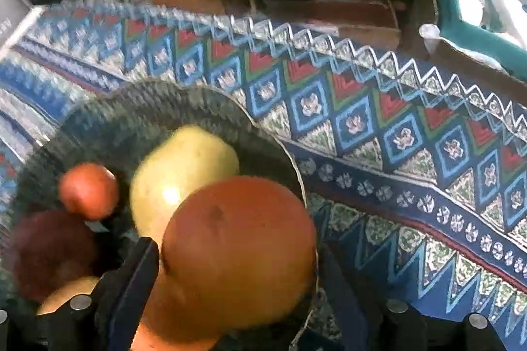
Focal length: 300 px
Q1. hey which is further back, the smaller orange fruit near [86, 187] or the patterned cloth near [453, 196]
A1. The smaller orange fruit.

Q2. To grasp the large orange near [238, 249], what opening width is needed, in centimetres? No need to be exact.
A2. Just about 6 cm.

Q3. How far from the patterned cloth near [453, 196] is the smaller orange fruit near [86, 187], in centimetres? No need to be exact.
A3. About 24 cm apart.

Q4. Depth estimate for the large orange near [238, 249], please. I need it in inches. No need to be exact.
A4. 4 in, roughly.

